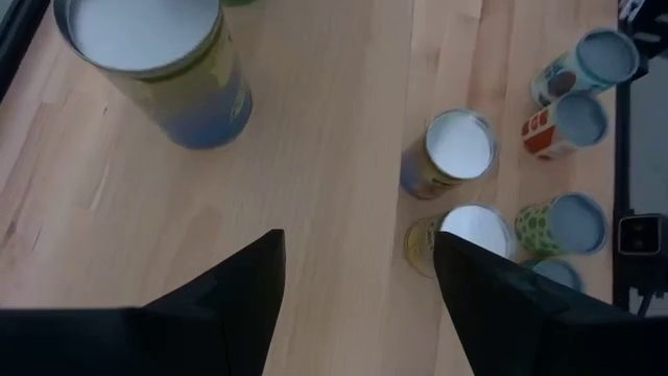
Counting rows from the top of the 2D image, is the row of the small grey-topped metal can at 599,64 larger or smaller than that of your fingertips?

smaller

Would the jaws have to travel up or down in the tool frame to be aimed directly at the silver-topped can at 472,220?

down

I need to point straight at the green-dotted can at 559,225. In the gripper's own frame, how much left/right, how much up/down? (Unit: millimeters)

217 mm to the right, 94 mm down

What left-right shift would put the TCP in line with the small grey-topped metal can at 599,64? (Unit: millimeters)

268 mm to the right

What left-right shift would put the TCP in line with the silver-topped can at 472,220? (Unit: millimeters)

106 mm to the right

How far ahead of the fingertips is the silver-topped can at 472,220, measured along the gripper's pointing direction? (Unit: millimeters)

~167 mm

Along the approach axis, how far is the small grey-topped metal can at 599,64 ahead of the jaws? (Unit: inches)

~11.2 in

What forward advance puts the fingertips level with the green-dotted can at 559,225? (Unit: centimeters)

~21.3 cm

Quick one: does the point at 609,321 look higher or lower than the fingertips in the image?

lower

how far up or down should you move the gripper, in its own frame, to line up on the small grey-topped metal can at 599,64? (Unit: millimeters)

61 mm up

